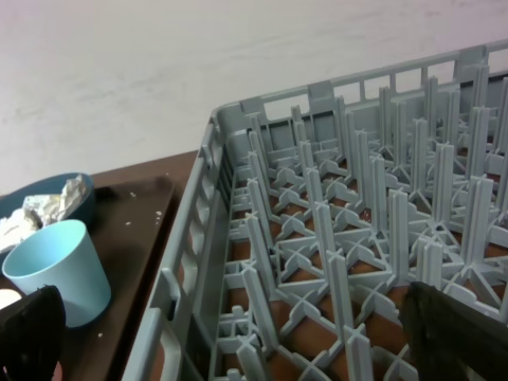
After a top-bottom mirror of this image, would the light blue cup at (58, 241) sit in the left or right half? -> left
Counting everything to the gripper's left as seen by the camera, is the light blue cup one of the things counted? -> yes
